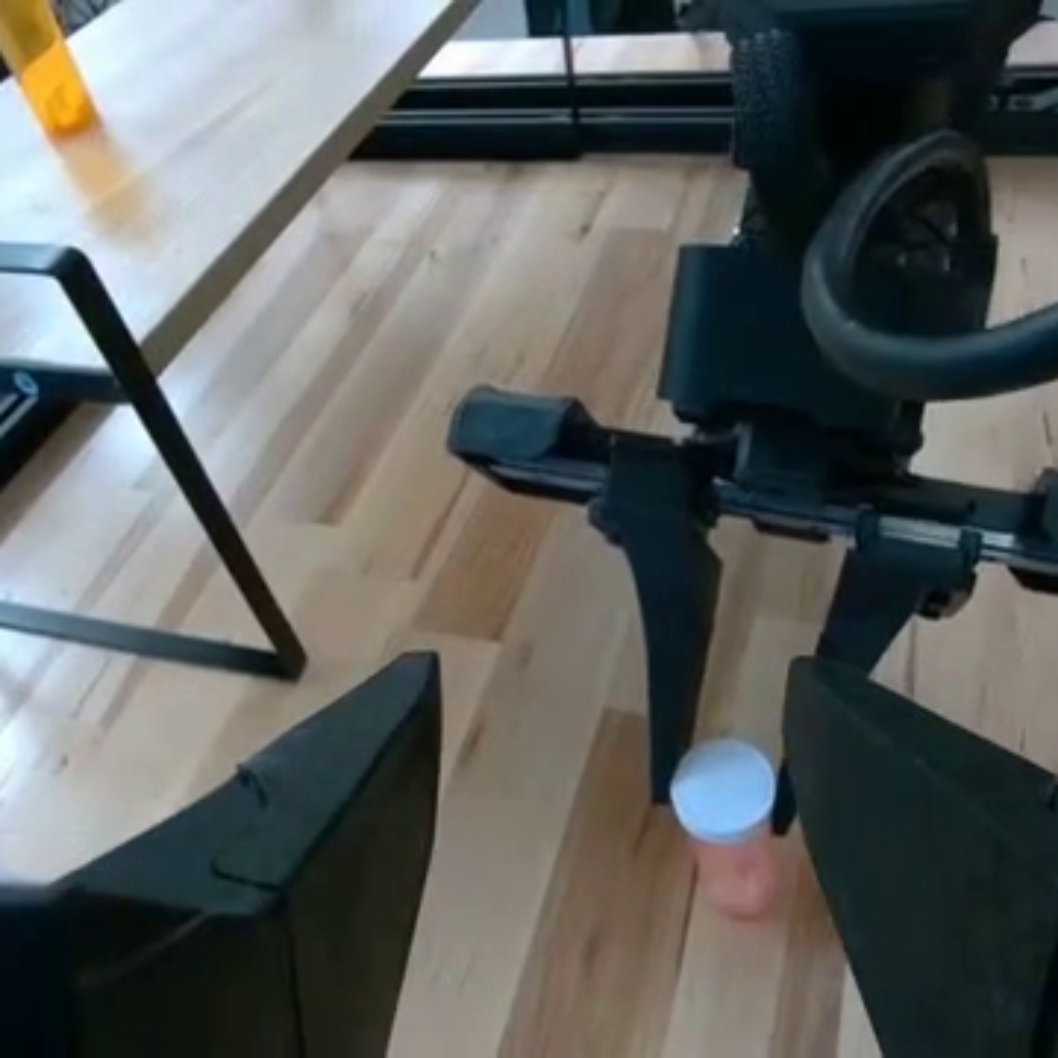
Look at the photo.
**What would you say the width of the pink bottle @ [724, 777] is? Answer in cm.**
2.0 centimeters.

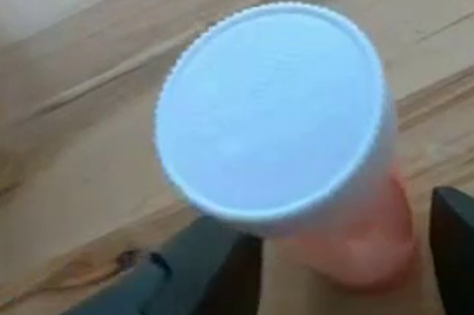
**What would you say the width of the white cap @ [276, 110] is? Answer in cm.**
2.5 centimeters.

